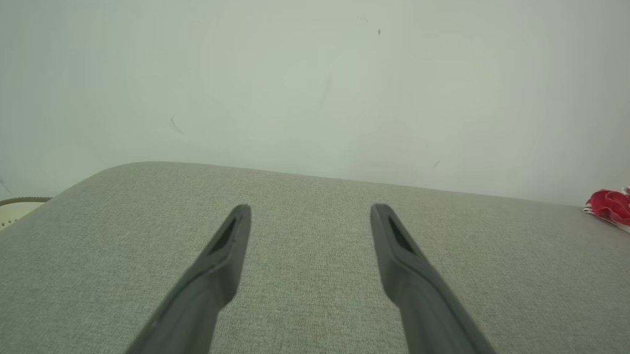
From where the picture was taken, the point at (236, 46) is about 56.5 cm away.
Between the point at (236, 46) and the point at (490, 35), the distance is 47.3 cm.
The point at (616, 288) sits 29.6 cm from the camera.
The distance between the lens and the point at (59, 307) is 20.0 cm.
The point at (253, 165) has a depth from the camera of 64.0 cm.
